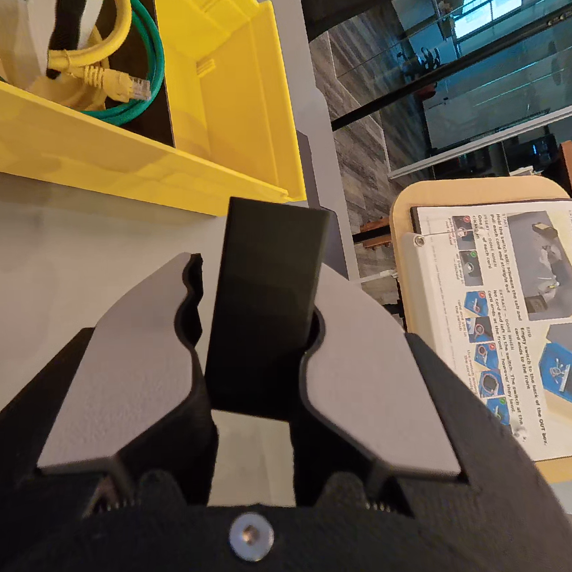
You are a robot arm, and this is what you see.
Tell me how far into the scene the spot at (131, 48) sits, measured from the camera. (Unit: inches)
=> 11 in
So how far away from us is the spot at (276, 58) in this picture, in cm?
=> 37 cm
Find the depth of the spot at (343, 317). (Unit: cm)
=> 10 cm
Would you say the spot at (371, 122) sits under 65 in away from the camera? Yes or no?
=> no
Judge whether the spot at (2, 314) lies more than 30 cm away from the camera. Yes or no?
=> no
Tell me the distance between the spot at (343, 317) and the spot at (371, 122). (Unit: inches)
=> 173 in
